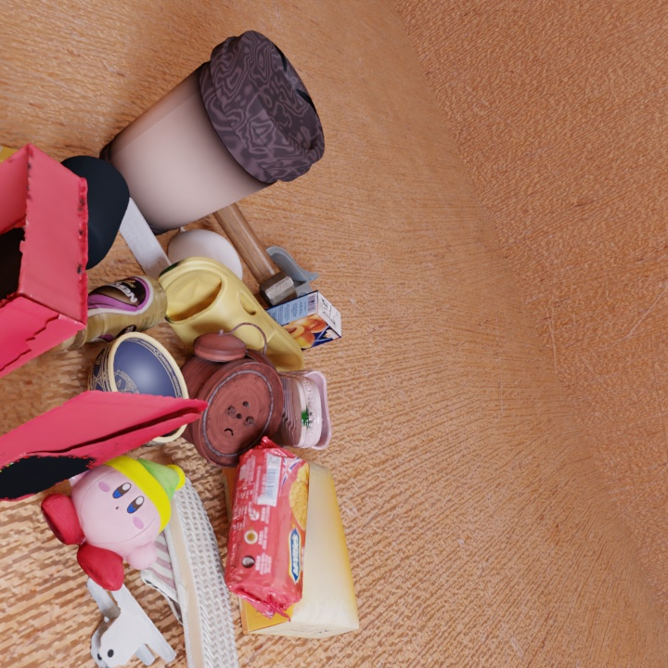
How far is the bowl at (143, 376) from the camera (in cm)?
83.4
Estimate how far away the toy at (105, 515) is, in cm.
73.9
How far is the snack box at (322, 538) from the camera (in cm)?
95.9
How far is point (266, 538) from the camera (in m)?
0.810
